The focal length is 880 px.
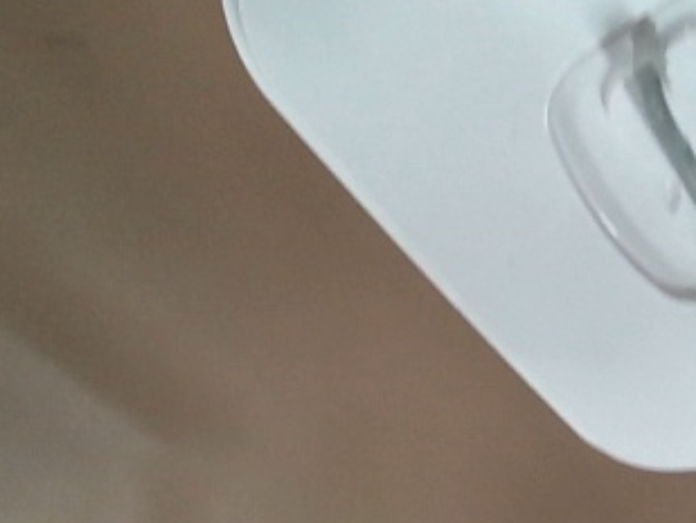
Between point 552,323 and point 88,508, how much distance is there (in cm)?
50.0

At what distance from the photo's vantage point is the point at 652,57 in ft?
0.915

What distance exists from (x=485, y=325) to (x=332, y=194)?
18.2 cm

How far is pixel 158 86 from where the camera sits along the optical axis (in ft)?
1.610

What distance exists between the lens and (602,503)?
656 mm

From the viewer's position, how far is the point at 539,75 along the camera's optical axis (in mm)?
290

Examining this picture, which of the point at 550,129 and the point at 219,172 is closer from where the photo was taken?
the point at 550,129

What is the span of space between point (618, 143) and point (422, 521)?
1.533 feet

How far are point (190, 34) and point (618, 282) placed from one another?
255 millimetres

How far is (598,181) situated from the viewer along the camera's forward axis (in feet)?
1.020

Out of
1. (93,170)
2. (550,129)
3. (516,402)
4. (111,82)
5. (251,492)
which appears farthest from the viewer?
(251,492)

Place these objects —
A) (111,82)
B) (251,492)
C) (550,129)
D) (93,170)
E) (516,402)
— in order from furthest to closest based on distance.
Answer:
(251,492) → (516,402) → (93,170) → (111,82) → (550,129)

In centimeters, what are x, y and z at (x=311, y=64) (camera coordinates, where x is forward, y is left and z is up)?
(30.0, 1.0, 6.3)

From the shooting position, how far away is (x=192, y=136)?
1.658 ft

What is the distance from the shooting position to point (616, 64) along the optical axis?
285 mm

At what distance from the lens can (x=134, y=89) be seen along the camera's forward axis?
494mm

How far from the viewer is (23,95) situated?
0.505 metres

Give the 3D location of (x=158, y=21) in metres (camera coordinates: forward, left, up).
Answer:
(0.470, 0.090, 0.115)

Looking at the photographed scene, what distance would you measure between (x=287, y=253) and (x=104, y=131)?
117mm

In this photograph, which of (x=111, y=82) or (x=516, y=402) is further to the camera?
(x=516, y=402)

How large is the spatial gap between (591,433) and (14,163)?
0.351 meters

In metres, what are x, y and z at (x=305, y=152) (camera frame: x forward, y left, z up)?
(0.502, 0.021, 0.058)
